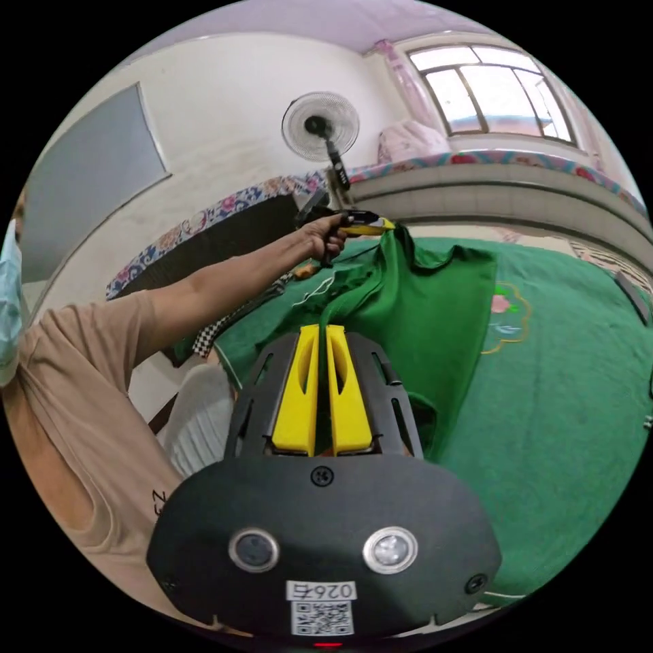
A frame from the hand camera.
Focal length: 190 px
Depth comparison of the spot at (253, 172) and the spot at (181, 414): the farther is the spot at (253, 172).
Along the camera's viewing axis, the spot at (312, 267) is 93.0 cm out.
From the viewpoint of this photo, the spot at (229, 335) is 74.7 cm away.
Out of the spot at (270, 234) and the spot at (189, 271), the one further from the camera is the spot at (270, 234).
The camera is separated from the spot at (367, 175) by 142.6 cm.
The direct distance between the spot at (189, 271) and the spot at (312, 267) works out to 91.6 cm.
